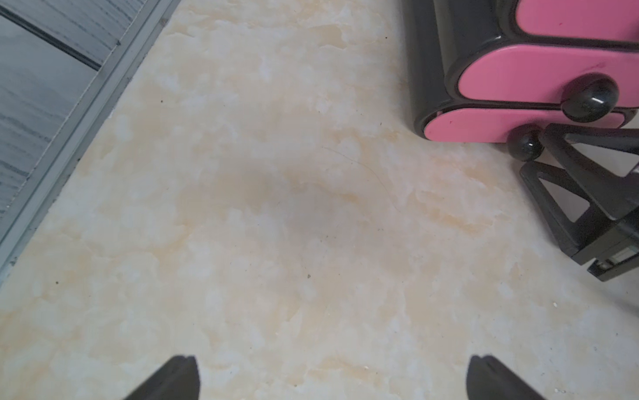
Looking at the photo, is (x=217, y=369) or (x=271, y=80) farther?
(x=271, y=80)

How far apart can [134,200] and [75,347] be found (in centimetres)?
10.4

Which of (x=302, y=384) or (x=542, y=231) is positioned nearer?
(x=302, y=384)

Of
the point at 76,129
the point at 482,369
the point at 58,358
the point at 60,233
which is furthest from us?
the point at 76,129

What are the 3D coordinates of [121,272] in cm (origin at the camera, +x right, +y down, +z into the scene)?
(-15.2, 5.2, 22.7)

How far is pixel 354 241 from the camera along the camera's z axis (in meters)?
0.251

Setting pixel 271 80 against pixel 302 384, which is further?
pixel 271 80

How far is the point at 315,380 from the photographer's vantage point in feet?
0.728

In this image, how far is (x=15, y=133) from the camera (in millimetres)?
245

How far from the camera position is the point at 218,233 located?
9.51 inches

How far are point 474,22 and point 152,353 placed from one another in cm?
30.2

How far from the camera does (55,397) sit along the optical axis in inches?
8.01

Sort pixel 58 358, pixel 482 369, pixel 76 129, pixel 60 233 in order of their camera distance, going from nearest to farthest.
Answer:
pixel 482 369, pixel 58 358, pixel 60 233, pixel 76 129

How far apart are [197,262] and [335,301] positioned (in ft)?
0.371

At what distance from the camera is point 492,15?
171 mm

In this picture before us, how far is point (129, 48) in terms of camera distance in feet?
0.942

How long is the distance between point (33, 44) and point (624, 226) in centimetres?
45.4

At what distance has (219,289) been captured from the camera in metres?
0.231

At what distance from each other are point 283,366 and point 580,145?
0.304 m

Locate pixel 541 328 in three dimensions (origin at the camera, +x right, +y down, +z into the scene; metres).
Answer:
(0.188, 0.101, 0.249)

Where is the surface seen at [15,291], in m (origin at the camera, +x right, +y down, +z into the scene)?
(-0.222, 0.062, 0.217)

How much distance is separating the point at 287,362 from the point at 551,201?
248 millimetres

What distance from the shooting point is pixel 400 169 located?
0.893ft
